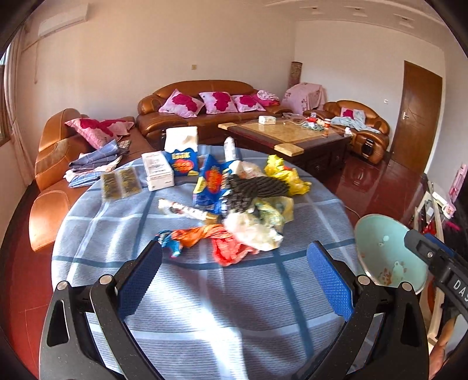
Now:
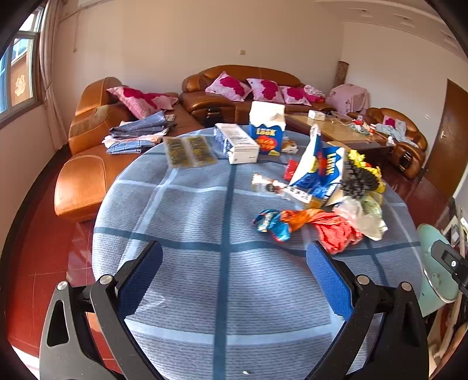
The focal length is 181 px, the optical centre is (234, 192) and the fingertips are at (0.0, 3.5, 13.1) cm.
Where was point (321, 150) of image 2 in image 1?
[216, 167]
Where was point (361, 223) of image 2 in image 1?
[245, 235]
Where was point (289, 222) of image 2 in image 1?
[182, 240]
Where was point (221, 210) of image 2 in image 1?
[134, 234]
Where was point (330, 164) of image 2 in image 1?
[223, 180]
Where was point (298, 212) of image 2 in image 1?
[191, 229]
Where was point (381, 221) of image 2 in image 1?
[272, 230]
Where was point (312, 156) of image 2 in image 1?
[200, 176]
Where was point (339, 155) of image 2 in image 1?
[231, 170]
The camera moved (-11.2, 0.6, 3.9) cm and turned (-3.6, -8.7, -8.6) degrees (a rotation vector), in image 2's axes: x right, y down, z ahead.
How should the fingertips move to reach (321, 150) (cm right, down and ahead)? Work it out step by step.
Match in image 1: (216, 167)
Lens distortion: too large to triangulate
Depth: about 23.9 cm
Right of the camera: about 12.9 cm
Down from the camera: about -6.2 cm
From the fingertips = (right, down, depth) - fingertips = (12.9, -6.2, 23.9) - (0.0, 3.5, 13.1) = (12.9, -9.7, 10.8) cm
Is that point where the fingertips would close? no
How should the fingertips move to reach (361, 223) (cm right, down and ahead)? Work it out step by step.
Match in image 1: (245, 235)
Lens distortion: too large to triangulate
Depth: about 17.0 cm
Right of the camera: about 14.9 cm
Down from the camera: about 3.6 cm
From the fingertips = (right, down, depth) - fingertips = (14.9, 3.6, 17.0) - (0.0, 3.5, 13.1) = (14.9, 0.1, 3.9) cm
Is that point where the fingertips would close? no
